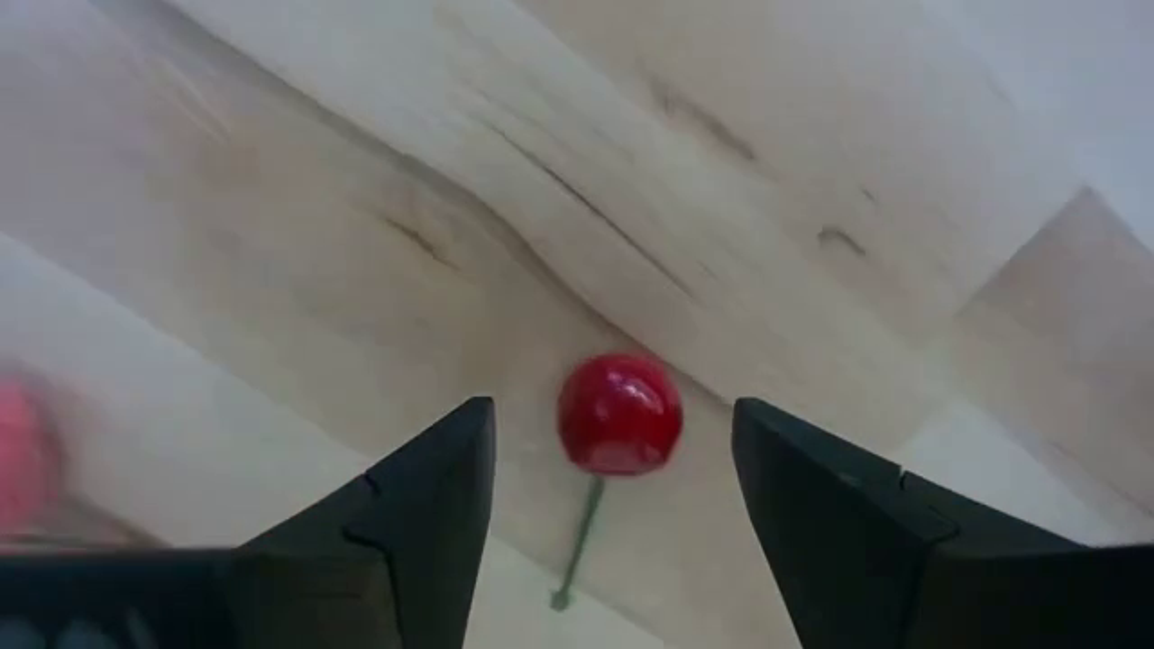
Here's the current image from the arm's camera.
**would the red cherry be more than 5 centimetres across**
no

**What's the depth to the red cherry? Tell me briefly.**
Measured from the camera, the red cherry is 10.7 centimetres away.

